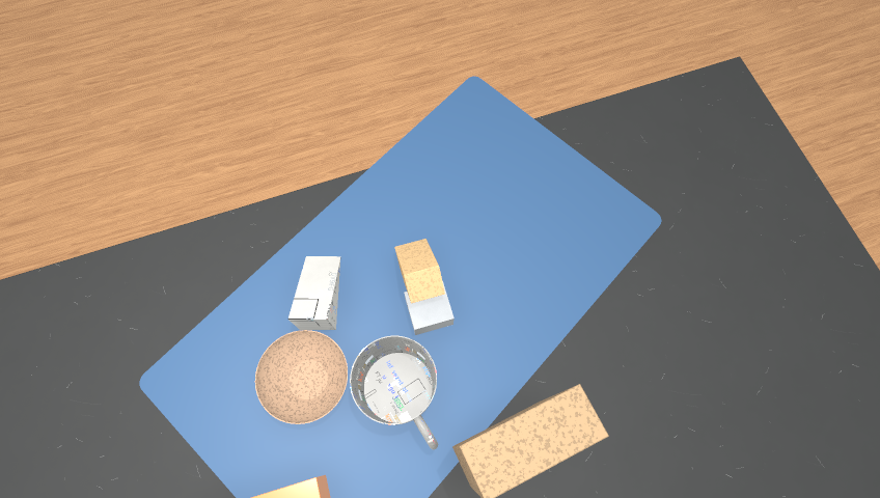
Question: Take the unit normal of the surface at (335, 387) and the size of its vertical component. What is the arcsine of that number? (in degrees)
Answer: 44°

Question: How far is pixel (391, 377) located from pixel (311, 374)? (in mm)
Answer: 97 millimetres

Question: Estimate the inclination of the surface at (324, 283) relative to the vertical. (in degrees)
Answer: 59°

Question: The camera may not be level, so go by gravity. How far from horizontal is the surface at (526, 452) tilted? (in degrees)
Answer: 0°

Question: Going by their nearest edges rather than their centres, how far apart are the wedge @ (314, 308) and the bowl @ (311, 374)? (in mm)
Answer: 9 millimetres

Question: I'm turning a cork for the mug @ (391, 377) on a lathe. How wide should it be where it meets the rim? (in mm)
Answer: 90 millimetres

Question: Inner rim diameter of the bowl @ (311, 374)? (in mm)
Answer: 104 millimetres

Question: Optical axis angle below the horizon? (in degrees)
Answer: 70°

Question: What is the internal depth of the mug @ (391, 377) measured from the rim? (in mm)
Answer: 82 millimetres

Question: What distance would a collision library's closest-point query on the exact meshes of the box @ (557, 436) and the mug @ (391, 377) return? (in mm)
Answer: 17 millimetres

